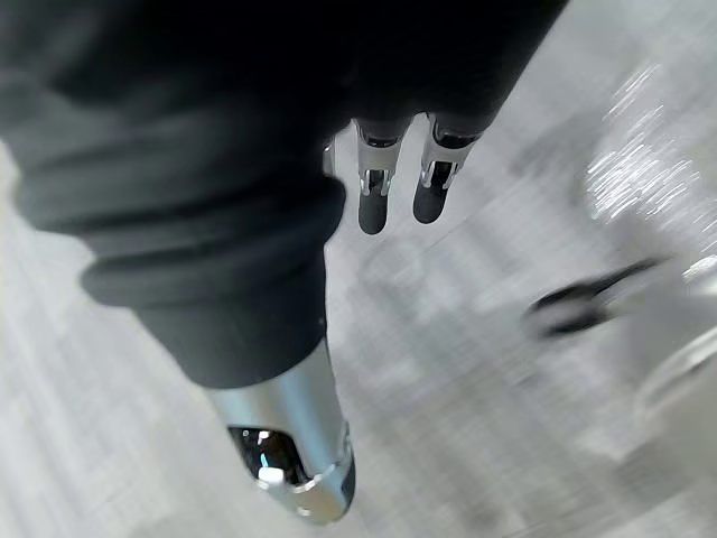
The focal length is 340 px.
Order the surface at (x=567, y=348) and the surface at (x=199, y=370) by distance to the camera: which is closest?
the surface at (x=199, y=370)
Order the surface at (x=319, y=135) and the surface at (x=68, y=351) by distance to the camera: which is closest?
the surface at (x=319, y=135)
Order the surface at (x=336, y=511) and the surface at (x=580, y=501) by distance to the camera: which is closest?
the surface at (x=336, y=511)
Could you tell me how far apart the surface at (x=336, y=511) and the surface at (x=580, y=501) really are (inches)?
21.0in
